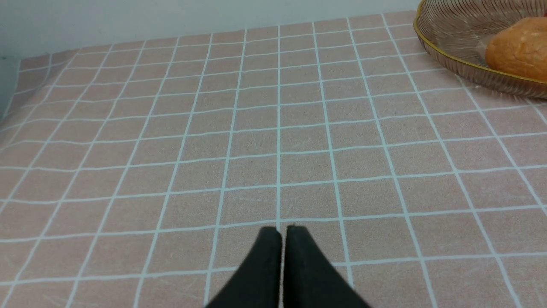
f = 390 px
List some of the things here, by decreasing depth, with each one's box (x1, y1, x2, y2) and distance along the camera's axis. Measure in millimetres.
brown wicker basket: [414, 0, 547, 99]; 450 mm
brown bread roll: [485, 17, 547, 82]; 343 mm

